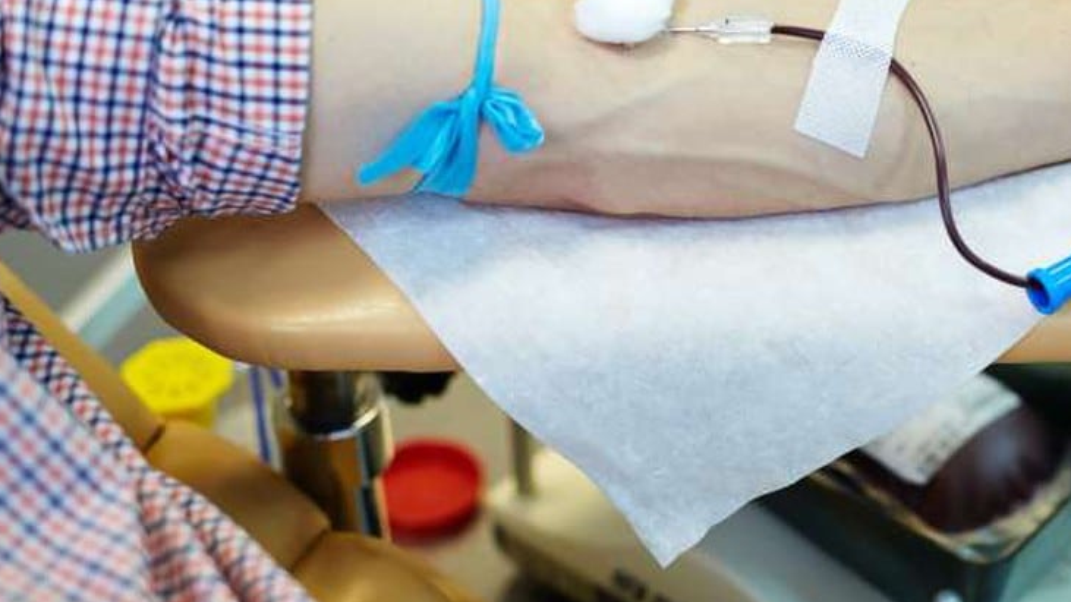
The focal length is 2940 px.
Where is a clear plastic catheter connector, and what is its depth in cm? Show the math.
Position in the image: (731, 31)
Edges: (670, 28), (772, 31)
Size in the image = √((772 − 670)² + (31 − 28)²) = 102 px
Real size ≈ 3.9 cm
Distance = focal length × real size / size in the image = 2940 × 3.9 / 102 = 112.4 cm
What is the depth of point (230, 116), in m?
1.070
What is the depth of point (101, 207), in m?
1.078
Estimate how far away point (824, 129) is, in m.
1.113
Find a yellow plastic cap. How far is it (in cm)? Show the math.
Position in the image: (178, 378)
Edges: (122, 362), (227, 391)
Size in the image = √((227 − 122)² + (391 − 362)²) = 109 px
Real size ≈ 5.1 cm
Distance = focal length × real size / size in the image = 2940 × 5.1 / 109 = 137.6 cm
